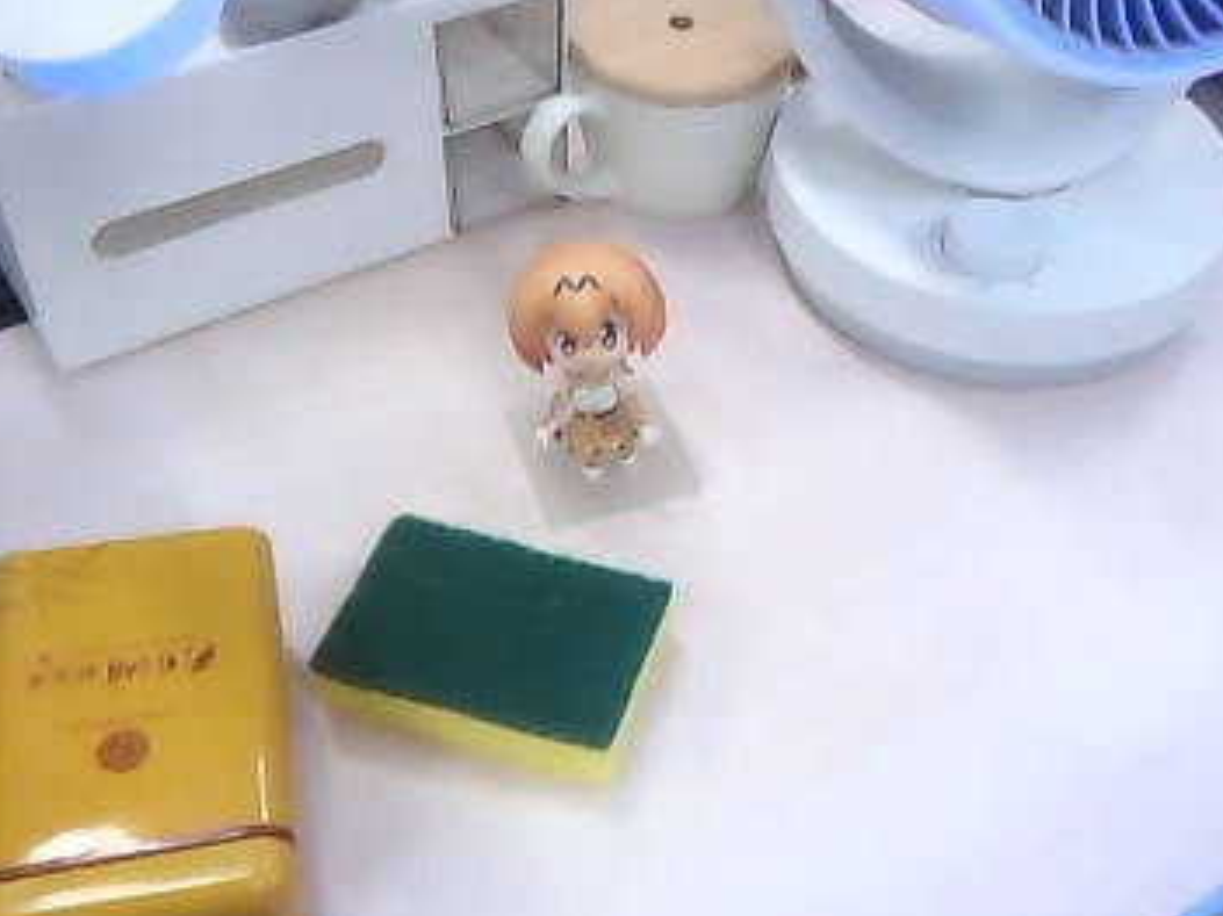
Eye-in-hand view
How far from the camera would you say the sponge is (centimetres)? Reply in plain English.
52.2 cm from the camera.
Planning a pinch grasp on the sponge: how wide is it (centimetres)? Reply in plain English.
I'd estimate 7.3 cm.
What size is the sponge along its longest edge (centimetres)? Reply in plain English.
10.6 cm or so.
